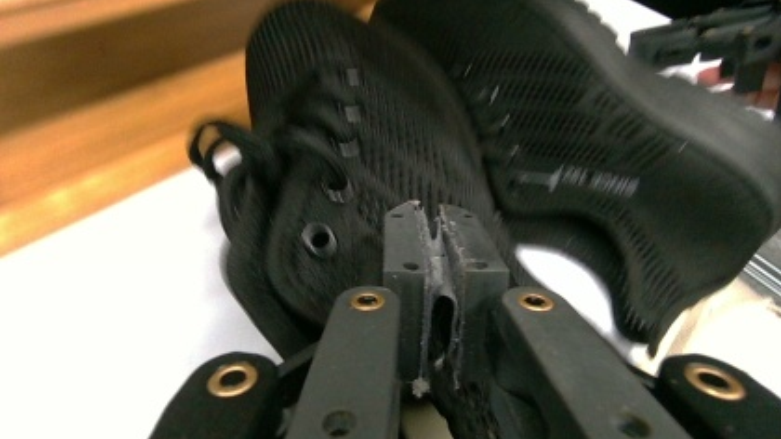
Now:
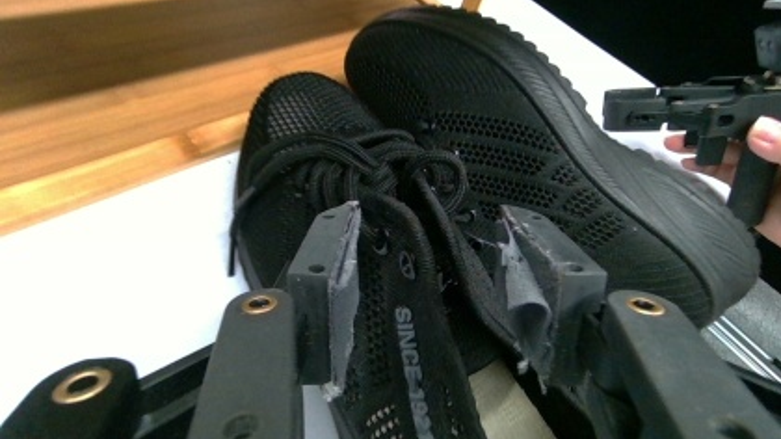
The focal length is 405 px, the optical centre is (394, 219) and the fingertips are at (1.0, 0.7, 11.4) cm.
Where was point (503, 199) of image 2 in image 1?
[544, 133]
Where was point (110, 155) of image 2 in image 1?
[149, 145]
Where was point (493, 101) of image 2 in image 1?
[524, 39]
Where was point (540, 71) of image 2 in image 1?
[566, 9]
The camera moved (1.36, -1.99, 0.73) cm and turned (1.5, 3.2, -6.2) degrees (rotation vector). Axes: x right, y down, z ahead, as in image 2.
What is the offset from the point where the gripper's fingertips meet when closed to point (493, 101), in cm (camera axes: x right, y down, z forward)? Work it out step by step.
In image 1: (524, 39)
Lens distortion: small
With the camera's turn undone = (524, 39) rotated by (-1.5, -3.2, 6.2) degrees = (516, 68)
Shift in y = 68 - 101 = -33 px
Pixels from centre = 68 - 219 = -151 px
Depth = (focal length * move down - pixels from centre * move ahead) / shift = (405 * (-1.99) - (-151) * 0.73) / (-33) = (-805.95 - (-110.23)) / (-33) = -695.72 / (-33) = 21.1 cm
Right of the camera = (x - centre x) * depth / focal length = (493 - 394) * 21.1 / 405 = 5.2 cm
Down from the camera = (y - centre y) * depth / focal length = (101 - 219) * 21.1 / 405 = -6.1 cm
Offset = (right, down, depth) - fingertips = (5.2, -6.1, 21.1) - (1.0, 0.7, 11.4) = (4.2, -6.8, 9.7) cm
Between the fingers? no
